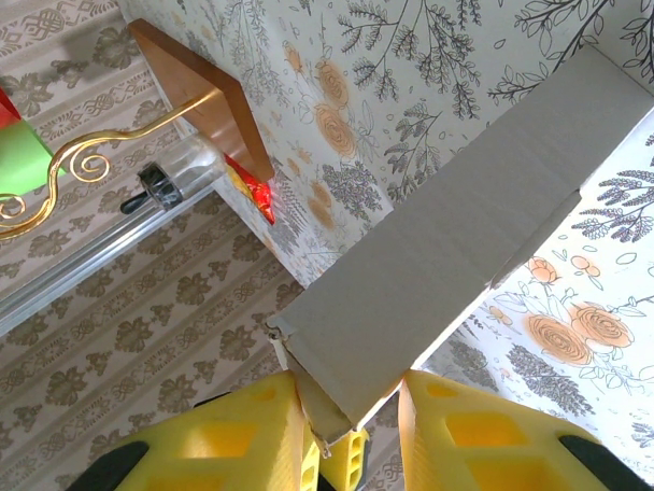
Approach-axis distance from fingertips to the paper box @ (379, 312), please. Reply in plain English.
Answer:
Approx. 0.006 metres.
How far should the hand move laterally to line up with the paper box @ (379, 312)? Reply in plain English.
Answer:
About 0.006 metres to the right, I think.
